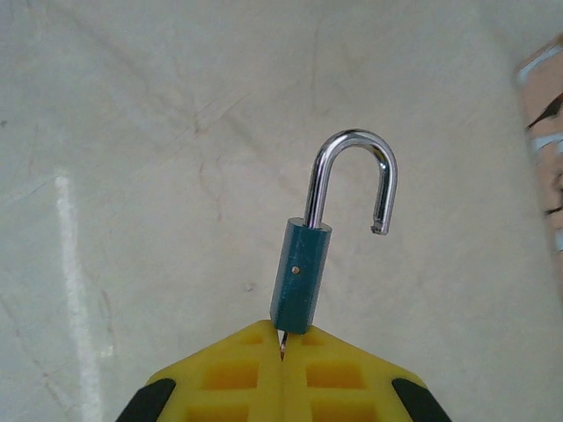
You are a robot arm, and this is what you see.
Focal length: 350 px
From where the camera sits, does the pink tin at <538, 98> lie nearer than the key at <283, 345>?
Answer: no
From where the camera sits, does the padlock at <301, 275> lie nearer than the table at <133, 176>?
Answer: yes
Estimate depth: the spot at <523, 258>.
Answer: roughly 200 millimetres
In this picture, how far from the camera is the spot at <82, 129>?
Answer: roughly 181 millimetres
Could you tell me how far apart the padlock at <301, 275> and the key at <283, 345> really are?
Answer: roughly 16 millimetres
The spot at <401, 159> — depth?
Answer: roughly 202 millimetres
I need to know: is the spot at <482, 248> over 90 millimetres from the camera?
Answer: yes
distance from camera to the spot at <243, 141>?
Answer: roughly 191 millimetres
